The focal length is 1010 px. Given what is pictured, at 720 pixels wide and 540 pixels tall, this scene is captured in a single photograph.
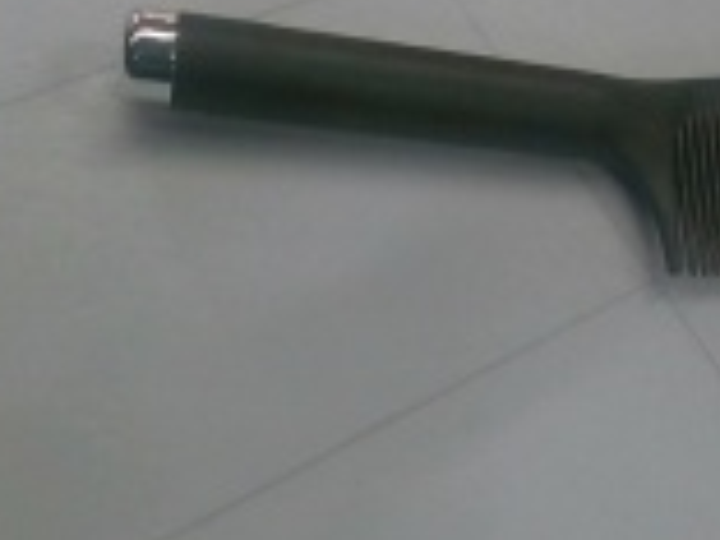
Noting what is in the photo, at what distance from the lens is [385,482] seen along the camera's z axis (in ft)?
0.597

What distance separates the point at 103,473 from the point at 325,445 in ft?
0.130

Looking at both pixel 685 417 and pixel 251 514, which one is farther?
pixel 685 417

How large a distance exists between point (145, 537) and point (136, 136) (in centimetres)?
8.1

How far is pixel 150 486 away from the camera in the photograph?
0.175 meters

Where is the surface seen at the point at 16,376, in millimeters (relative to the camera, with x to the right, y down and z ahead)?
(-61, 19, 179)

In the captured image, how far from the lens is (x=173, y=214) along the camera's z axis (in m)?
0.199

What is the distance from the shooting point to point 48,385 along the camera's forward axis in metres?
0.180

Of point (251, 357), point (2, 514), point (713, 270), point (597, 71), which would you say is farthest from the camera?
point (597, 71)

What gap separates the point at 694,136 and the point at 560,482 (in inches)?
3.21

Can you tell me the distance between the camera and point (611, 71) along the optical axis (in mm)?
233

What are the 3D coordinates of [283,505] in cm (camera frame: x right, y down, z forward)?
(-1.4, 4.2, 17.7)

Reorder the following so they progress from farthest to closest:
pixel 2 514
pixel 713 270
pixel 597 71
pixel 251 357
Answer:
1. pixel 597 71
2. pixel 713 270
3. pixel 251 357
4. pixel 2 514

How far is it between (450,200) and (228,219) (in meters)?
0.046

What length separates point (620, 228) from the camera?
0.705 ft

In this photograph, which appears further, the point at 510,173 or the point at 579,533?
the point at 510,173

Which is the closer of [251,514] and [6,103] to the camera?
[251,514]

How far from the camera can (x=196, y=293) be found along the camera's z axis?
192mm

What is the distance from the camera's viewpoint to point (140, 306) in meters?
0.189

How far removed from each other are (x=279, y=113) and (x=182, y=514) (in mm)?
80

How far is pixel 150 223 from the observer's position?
0.647 feet

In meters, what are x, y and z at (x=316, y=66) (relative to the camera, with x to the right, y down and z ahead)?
(-0.009, -0.040, 0.200)
